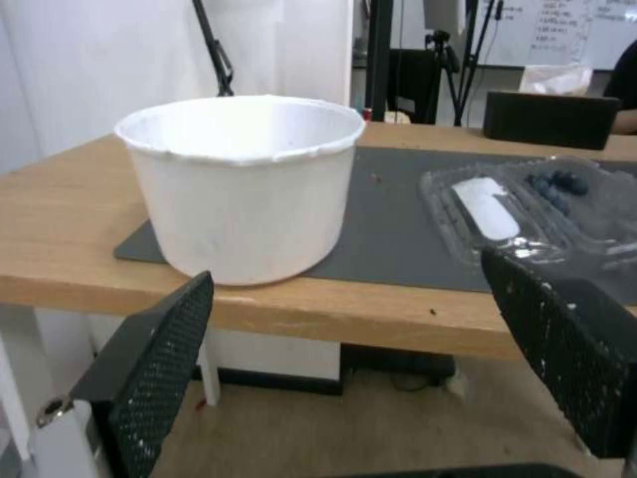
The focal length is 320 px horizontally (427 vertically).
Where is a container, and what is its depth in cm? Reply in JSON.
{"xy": [244, 174], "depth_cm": 21.4}
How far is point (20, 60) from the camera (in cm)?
86.5
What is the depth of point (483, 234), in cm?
31.1
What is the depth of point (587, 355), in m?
0.07
